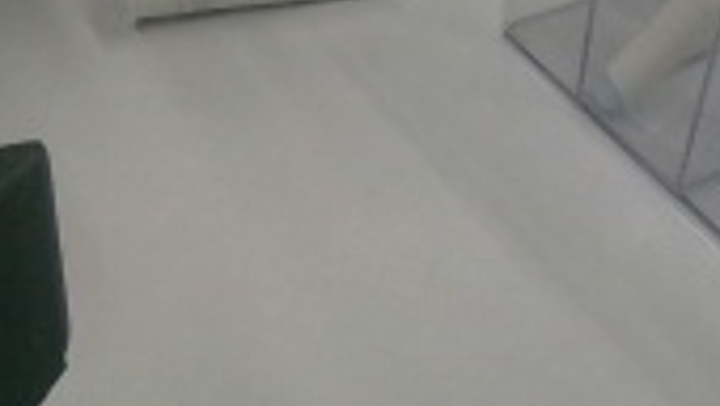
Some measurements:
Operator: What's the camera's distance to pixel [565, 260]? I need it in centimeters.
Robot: roughly 21.3 cm
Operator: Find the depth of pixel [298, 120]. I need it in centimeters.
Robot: roughly 25.0 cm
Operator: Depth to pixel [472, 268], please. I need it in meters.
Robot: roughly 0.212 m
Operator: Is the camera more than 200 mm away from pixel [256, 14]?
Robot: yes
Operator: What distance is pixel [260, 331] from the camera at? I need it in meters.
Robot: roughly 0.201 m
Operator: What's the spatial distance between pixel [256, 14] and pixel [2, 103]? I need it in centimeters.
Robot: roughly 7.9 cm
